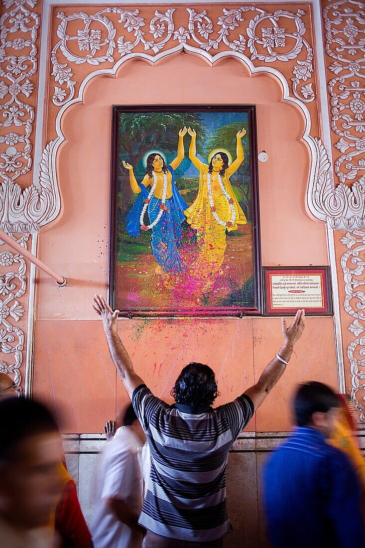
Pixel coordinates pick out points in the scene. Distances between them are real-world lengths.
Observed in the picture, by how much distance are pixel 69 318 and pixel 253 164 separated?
1914 mm

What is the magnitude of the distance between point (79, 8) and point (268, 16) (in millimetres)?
1636

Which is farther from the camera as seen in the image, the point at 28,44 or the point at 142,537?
the point at 28,44

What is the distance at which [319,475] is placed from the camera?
1.62m

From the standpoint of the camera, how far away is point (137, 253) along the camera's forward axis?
3645 mm

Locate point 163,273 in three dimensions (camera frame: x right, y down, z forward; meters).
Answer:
(-0.15, 0.00, 3.61)

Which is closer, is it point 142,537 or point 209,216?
point 142,537

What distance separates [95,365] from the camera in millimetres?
3510

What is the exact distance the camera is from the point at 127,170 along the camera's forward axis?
3.78 m

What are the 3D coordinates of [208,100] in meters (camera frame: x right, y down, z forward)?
(0.22, -1.45, 3.88)

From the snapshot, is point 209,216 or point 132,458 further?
point 209,216

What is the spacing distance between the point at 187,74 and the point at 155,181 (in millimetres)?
986

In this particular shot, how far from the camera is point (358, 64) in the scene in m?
3.90

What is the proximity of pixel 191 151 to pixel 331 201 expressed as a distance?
1202 mm

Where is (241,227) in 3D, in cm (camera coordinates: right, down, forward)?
(47, -37, 368)

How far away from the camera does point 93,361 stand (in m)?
3.52

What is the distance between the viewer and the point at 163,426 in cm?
188

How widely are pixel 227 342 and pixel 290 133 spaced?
1.81m

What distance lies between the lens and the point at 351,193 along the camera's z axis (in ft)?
12.1

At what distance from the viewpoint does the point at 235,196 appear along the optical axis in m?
3.72

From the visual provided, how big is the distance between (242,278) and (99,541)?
209cm
